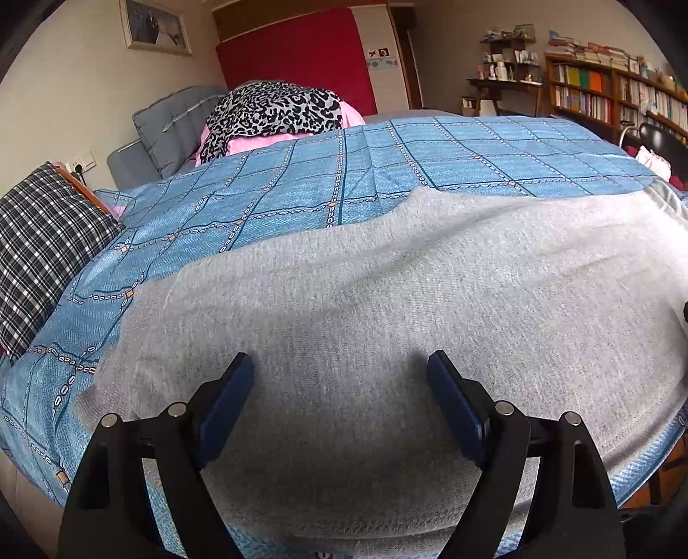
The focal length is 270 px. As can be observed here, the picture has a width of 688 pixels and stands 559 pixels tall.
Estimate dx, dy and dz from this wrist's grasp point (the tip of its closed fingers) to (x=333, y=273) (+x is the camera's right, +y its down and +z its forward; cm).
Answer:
(-0.4, -4.1, 3.8)

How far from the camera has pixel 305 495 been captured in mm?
81

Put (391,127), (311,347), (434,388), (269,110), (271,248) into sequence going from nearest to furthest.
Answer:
(434,388) < (311,347) < (271,248) < (391,127) < (269,110)

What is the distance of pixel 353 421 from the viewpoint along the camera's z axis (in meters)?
0.10

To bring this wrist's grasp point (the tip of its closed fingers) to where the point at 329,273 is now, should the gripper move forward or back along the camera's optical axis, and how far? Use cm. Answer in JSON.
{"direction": "forward", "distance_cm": 3.8}

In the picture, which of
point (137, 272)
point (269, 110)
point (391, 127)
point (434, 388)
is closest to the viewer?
point (434, 388)

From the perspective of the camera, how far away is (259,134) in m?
0.92

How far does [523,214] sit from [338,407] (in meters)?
0.20

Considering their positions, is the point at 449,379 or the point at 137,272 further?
the point at 137,272

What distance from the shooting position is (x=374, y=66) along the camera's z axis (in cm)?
280.4

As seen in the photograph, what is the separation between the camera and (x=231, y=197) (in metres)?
0.43

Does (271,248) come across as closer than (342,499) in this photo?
No

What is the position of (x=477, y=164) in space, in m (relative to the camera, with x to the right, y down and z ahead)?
(0.231, -0.201, 0.370)

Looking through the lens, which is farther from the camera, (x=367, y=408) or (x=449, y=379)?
(x=367, y=408)

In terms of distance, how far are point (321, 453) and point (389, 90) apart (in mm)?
4125

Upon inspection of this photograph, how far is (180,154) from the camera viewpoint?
3.708 feet

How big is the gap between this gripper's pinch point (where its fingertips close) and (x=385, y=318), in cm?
2.9

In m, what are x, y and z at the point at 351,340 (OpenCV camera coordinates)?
(0.005, 0.029, 0.132)

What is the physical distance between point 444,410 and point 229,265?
6.58 inches

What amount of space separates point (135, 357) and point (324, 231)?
0.579 ft

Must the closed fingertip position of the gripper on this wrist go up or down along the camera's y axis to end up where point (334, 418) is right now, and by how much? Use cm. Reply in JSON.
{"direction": "down", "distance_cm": 2.5}

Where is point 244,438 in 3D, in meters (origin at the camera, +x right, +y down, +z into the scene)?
(-0.044, 0.070, 0.099)

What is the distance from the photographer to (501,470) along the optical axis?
0.04m

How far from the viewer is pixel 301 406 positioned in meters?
0.11

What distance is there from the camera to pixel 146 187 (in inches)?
26.18

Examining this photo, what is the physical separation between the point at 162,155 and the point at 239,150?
0.52m

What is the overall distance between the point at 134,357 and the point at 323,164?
1.549 ft
